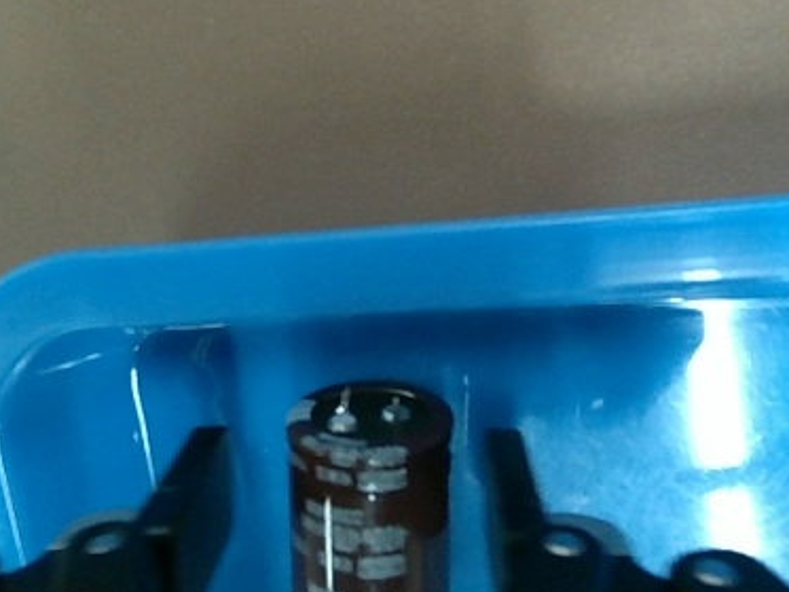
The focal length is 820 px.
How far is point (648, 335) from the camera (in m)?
0.151
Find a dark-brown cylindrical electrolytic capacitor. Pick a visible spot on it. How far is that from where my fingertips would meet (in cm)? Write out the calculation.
Where the fingertips would meet: at (355, 500), depth ~ 16.4 cm
Dark-brown cylindrical electrolytic capacitor: at (369, 440), depth ~ 12.9 cm
Ahead = object depth - fingertip depth = 12.9 - 16.4 = -3.5 cm
Right of the fingertips ~ 0.4 cm
Down from the fingertips ~ -2.3 cm
Straight-line distance = sqrt(ahead**2 + right**2 + down**2) = sqrt((-3.5)**2 + 0.4**2 + (-2.3)**2) = 4.2 cm
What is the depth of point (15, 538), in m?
0.150
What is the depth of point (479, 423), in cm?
16.0
